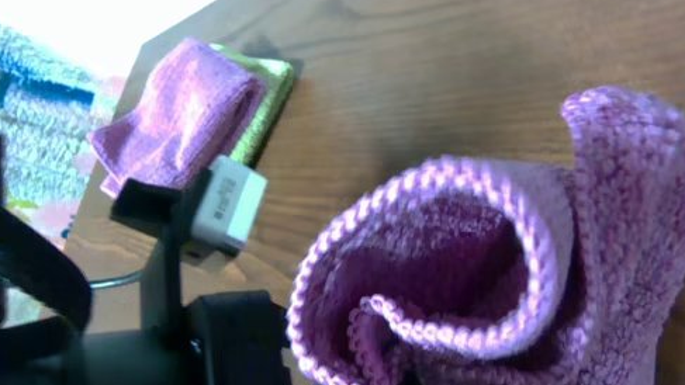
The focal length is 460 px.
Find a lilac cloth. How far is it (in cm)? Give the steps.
Location: (155, 146)
Edge pixels: (110, 195), (235, 63)
Apparent size = √((235 − 110)² + (195 − 63)²) = 182 px
True size ≈ 15.3 cm
Depth = focal length × true size ÷ apparent size = 460 × 15.3 ÷ 182 = 38.7 cm
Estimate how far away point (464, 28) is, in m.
0.283
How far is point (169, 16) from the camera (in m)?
0.692
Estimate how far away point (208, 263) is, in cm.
19.7
